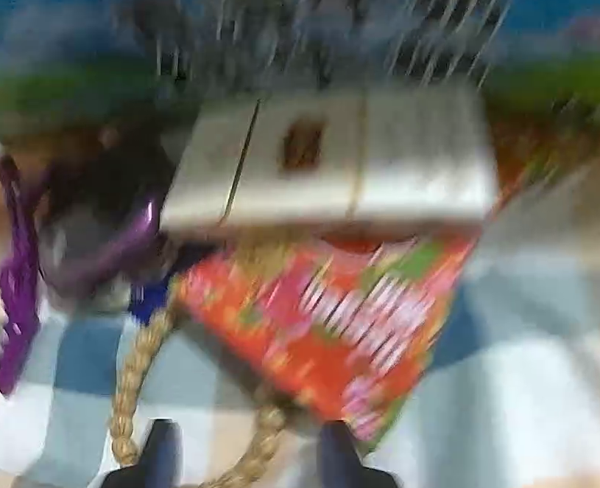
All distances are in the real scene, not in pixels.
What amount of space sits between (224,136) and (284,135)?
0.03m

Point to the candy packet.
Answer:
(325, 318)

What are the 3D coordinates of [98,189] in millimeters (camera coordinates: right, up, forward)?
(-94, 28, 198)

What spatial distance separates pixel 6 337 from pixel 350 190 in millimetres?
184

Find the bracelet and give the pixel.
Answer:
[134, 377]

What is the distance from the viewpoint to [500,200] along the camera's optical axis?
172 mm

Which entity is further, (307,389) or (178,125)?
(178,125)

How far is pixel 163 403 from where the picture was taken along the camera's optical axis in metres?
0.17

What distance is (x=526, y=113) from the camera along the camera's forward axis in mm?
179

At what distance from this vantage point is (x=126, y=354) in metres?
0.18

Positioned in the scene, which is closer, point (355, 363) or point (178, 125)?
point (355, 363)

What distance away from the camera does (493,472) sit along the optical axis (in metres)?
0.13

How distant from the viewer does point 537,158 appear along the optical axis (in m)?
0.18

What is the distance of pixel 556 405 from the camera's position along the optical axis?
13.5 cm

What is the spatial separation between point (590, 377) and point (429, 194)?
0.09 meters

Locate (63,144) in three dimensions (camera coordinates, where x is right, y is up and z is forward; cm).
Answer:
(-12.8, 6.0, 22.2)

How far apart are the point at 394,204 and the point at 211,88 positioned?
0.10m

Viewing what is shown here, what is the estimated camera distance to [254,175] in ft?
0.56
